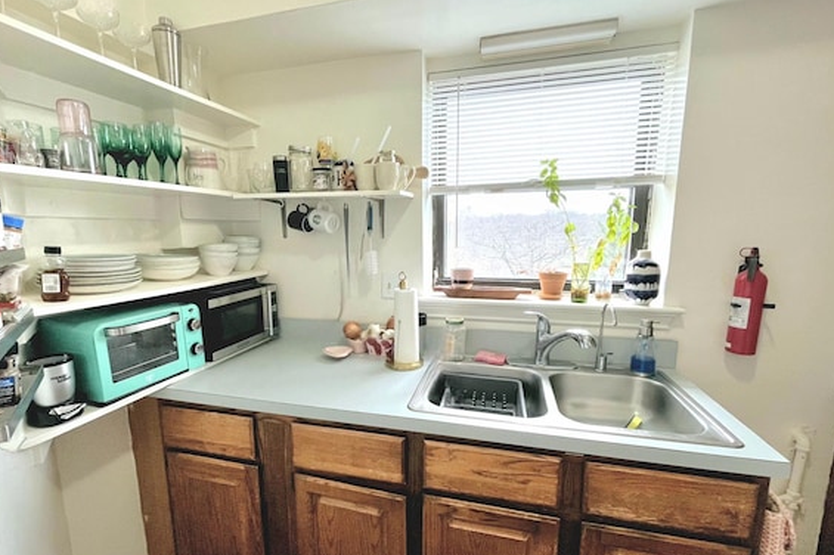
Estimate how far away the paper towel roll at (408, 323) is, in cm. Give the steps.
Endpoints: (407, 287), (408, 370)
Real size: about 31.6 cm
Size in the image = sqrt((408 - 407)^2 + (370 - 287)^2) = 83 px
Focal length: about 400 px
Distance = focal length * real size / size in the image = 400 * 31.6 / 83 = 152.3 cm
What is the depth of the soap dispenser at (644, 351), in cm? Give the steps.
Endpoints: (643, 319), (643, 376)
Real size: about 21.0 cm
Size in the image = 376 - 319 = 57 px
Distance = focal length * real size / size in the image = 400 * 21.0 / 57 = 147.4 cm
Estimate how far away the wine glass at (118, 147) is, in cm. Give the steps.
Endpoints: (116, 123), (118, 177)
Real size: about 18.3 cm
Size in the image = sqrt((118 - 116)^2 + (177 - 123)^2) = 54 px
Distance = focal length * real size / size in the image = 400 * 18.3 / 54 = 135.6 cm
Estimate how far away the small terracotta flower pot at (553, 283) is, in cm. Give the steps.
Endpoints: (553, 271), (553, 300)
Real size: about 12.4 cm
Size in the image = 300 - 271 = 29 px
Distance = focal length * real size / size in the image = 400 * 12.4 / 29 = 171.0 cm
